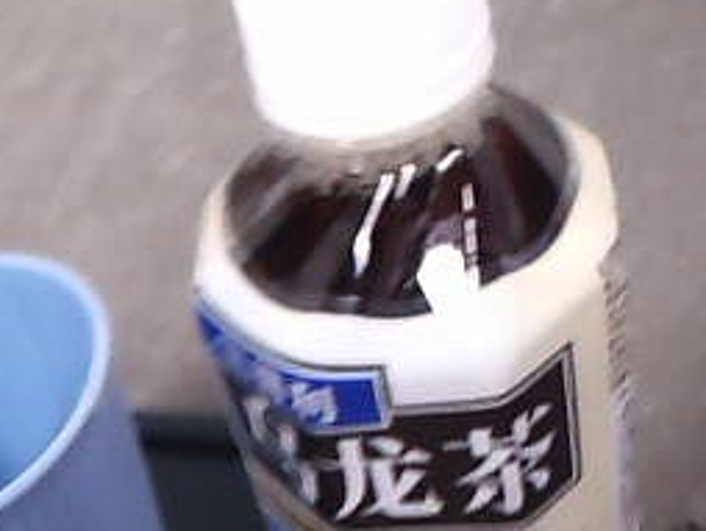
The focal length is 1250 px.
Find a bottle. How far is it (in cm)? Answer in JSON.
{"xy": [407, 273], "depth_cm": 15.8}
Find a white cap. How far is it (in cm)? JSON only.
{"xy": [362, 6], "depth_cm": 14.9}
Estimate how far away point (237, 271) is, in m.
0.17
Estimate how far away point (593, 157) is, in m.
0.16
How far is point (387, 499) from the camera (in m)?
0.18
